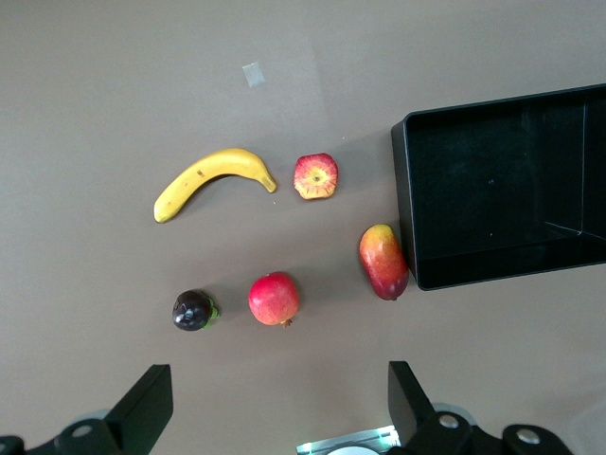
Find the depth of point (336, 203). Tell me briefly.

Its depth is about 0.579 m.

Find the depth of point (186, 88). Tell me briefly.

Its depth is about 0.532 m.

Find the depth of point (369, 369). Tell me briefly.

Its depth is about 0.650 m.

Find the depth of point (533, 38). Tell me briefly.

Its depth is about 0.533 m.

Find the depth of point (521, 441). Tell me briefly.

Its depth is about 0.094 m.

Find the depth of point (125, 404). Tell me briefly.

Its depth is about 0.117 m.

camera to point (233, 156) distance pls
Tell me briefly.

Somewhere near 0.527 m.

What is the direct line distance between point (533, 38) and point (336, 203)? Tell me briefly.

About 0.375 m.

